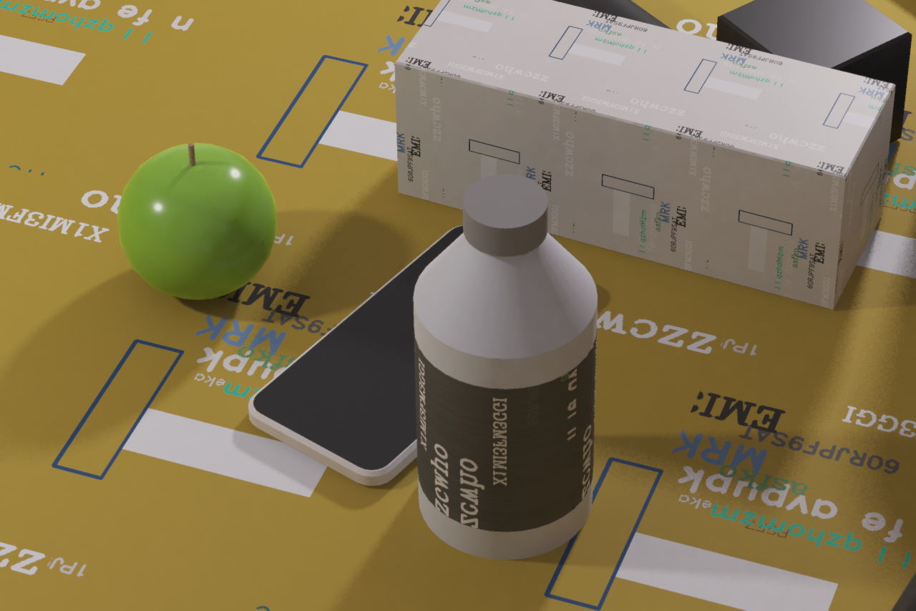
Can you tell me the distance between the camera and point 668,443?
1219 mm

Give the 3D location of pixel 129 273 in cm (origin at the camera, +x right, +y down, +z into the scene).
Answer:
(-13.6, -1.3, 129.8)

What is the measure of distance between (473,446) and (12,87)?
360 millimetres

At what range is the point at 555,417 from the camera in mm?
1132

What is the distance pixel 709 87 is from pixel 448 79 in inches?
4.20

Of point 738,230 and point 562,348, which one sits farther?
point 738,230

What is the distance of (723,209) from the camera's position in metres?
1.265

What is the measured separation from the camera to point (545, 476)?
114.9cm

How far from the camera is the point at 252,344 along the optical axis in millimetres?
1265

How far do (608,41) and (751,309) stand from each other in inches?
4.97

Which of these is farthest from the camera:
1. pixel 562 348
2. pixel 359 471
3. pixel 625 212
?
pixel 625 212

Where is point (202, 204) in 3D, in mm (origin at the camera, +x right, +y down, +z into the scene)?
(-102, -40, 1245)

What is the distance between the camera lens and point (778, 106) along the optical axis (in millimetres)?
1263

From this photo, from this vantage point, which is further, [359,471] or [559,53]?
[559,53]

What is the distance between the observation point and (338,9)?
1435mm

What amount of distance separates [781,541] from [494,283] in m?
0.164

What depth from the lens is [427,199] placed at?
1330 millimetres
